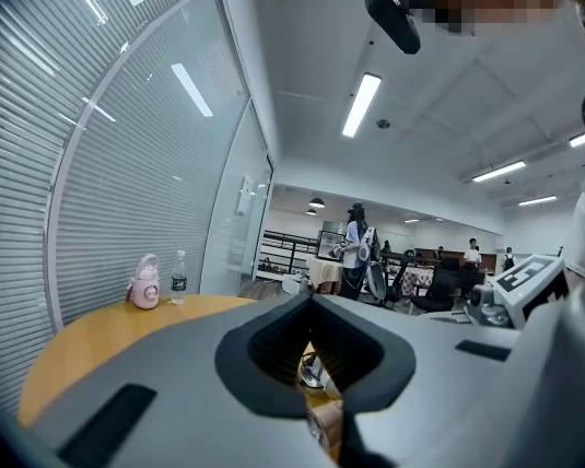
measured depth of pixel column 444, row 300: 1.85 m.
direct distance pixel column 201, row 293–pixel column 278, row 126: 2.81 m.
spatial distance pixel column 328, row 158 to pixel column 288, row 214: 2.06 m.
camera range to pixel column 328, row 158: 3.51 m.
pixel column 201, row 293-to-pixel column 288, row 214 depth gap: 3.47 m.
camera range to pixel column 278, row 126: 2.61 m.
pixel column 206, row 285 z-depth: 1.48 m.
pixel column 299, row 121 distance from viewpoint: 3.16 m.
